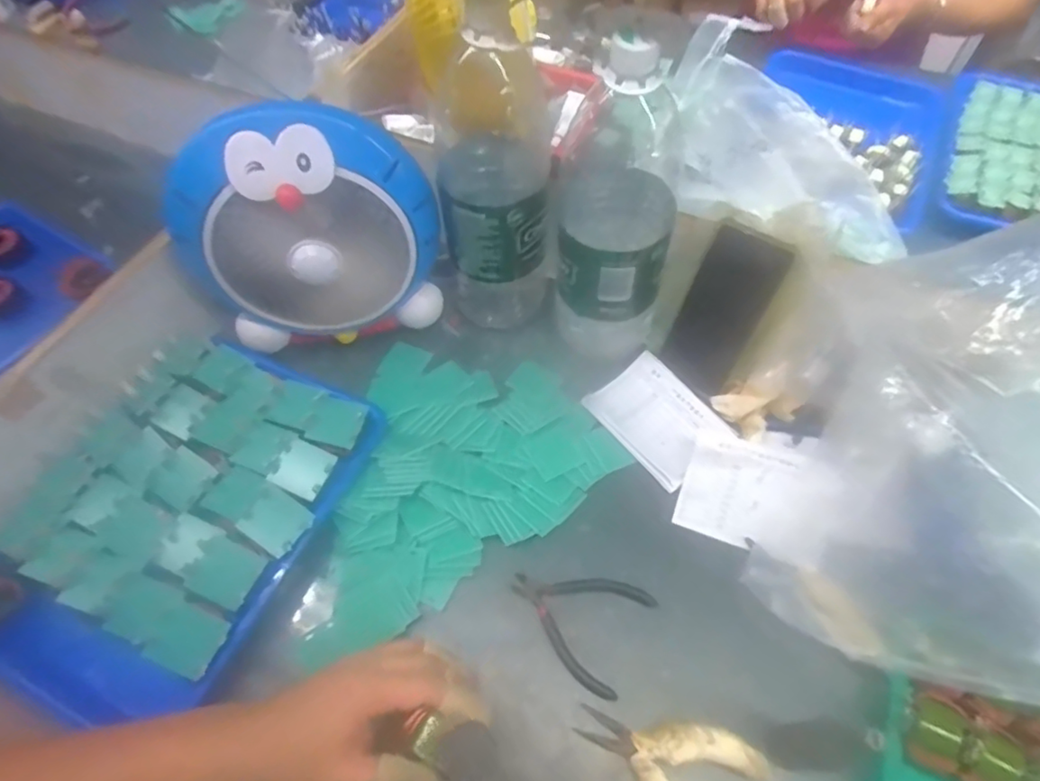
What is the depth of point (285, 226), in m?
0.527
